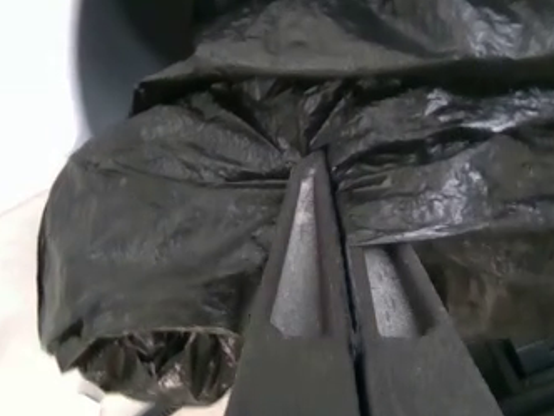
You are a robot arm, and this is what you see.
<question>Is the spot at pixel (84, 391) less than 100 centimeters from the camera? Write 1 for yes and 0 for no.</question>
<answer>1</answer>
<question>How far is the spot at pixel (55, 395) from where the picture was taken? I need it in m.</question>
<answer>0.622</answer>
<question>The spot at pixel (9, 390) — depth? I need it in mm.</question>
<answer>612</answer>
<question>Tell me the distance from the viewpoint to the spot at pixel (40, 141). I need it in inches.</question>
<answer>17.5</answer>
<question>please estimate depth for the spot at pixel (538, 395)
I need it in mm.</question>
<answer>421</answer>
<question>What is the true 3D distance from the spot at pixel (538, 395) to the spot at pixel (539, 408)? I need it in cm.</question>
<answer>1.1</answer>
